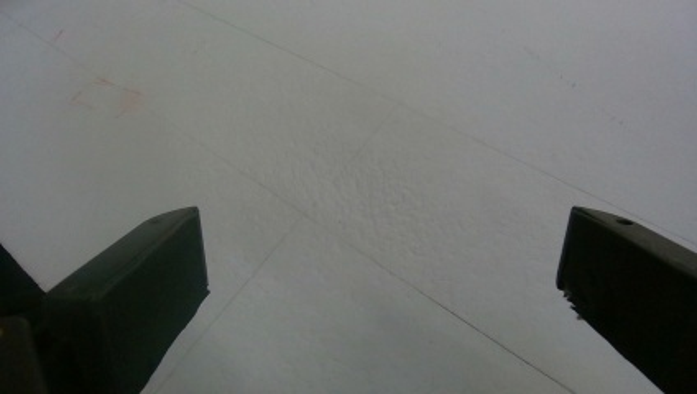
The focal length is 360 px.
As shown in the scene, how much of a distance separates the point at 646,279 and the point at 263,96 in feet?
0.710

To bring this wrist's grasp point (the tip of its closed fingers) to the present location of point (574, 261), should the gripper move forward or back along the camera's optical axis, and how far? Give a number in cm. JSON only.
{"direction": "back", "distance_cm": 2.7}

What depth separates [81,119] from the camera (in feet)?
0.772

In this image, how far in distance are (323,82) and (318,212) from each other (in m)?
0.095

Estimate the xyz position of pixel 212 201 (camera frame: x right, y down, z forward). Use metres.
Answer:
(-0.075, 0.002, 0.199)

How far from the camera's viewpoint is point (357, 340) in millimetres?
160

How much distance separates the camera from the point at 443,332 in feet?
0.522

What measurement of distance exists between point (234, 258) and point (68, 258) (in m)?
0.091

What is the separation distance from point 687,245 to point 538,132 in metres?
0.088

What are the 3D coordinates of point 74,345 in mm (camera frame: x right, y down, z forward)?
(-43, 23, 56)

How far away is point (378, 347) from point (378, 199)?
7.4cm

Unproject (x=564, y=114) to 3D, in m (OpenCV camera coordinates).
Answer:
(0.130, -0.050, 0.211)

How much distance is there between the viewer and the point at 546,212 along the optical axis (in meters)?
0.183

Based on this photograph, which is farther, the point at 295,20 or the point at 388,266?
the point at 295,20

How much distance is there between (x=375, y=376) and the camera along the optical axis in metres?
0.153

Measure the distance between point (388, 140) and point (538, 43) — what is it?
0.131m

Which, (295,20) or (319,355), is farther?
(295,20)

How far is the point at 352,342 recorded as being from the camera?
0.160m

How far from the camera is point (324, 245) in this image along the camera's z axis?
0.182 metres

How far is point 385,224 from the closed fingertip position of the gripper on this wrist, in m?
0.074

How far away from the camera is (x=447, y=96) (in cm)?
22.3

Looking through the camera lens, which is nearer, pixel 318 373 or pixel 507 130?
pixel 318 373

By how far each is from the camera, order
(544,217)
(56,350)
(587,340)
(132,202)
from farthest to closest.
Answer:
(132,202) → (544,217) → (587,340) → (56,350)

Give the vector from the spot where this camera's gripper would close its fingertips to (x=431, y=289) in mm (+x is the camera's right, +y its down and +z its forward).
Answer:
(31, 35, 56)

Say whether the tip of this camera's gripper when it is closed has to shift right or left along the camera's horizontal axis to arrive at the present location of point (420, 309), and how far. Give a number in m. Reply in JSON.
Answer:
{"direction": "right", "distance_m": 0.025}

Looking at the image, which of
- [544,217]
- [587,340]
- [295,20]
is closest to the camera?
[587,340]

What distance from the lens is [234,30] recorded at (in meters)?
0.268
